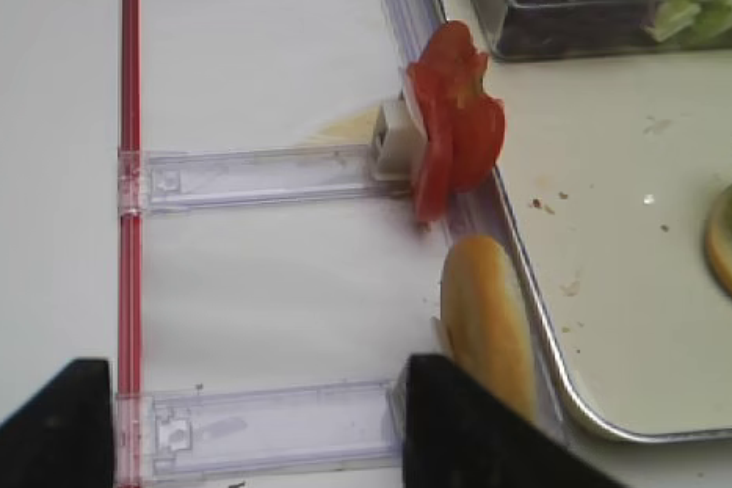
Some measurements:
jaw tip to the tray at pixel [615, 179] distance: 34.4 cm
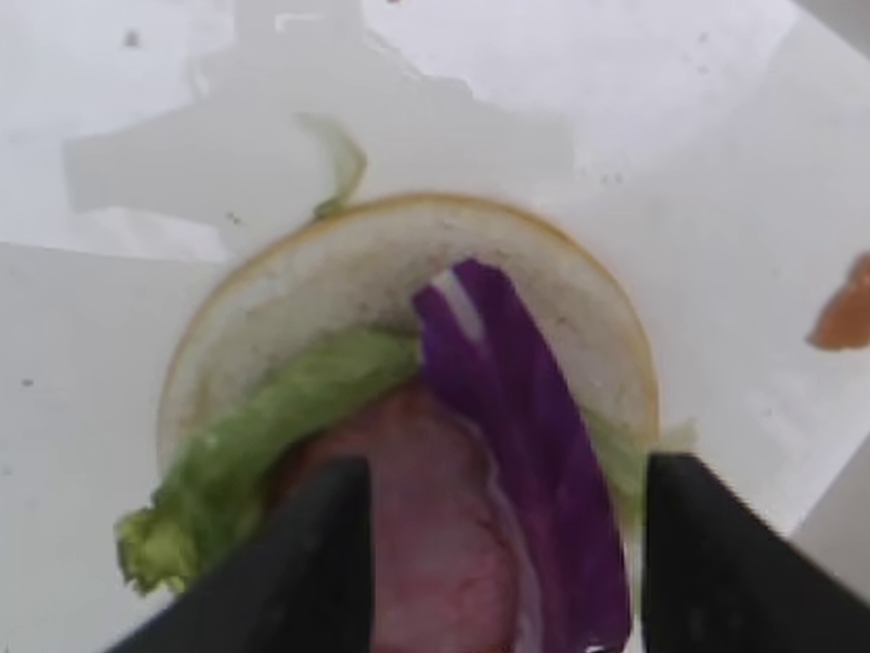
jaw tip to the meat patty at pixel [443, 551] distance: 5.2 cm
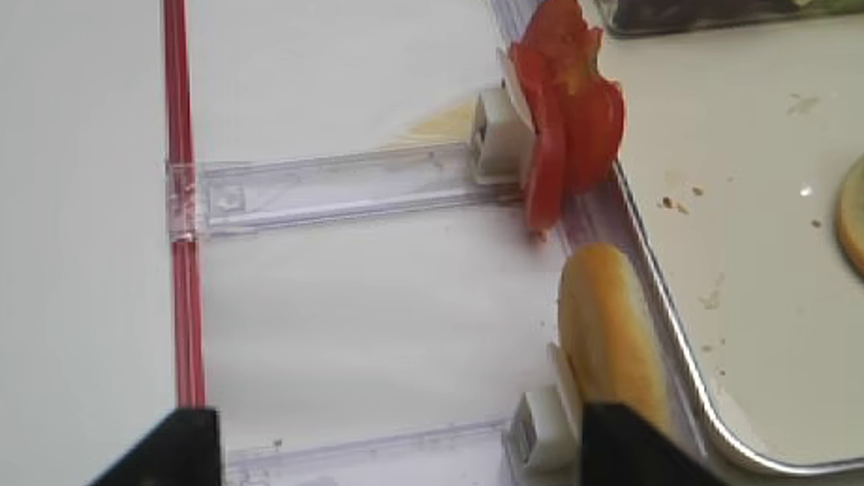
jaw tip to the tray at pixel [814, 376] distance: 28.6 cm
